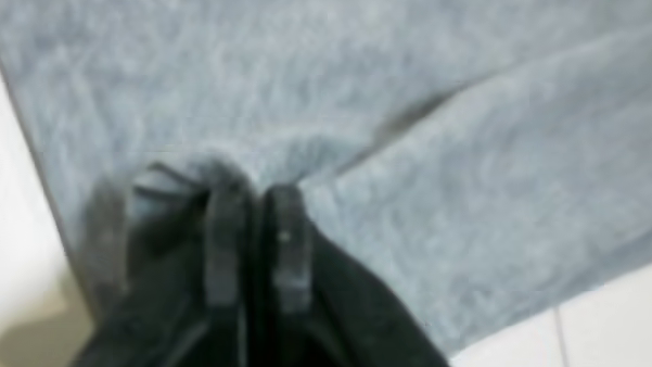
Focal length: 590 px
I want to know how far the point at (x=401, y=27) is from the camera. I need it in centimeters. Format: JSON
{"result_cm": 20}
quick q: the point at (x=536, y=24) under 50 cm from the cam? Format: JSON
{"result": true}
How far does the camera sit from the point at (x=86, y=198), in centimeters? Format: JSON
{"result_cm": 16}
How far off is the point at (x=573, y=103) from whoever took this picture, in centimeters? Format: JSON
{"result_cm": 21}
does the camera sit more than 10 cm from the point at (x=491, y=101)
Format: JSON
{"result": true}
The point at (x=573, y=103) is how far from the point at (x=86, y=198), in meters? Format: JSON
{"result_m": 0.16}
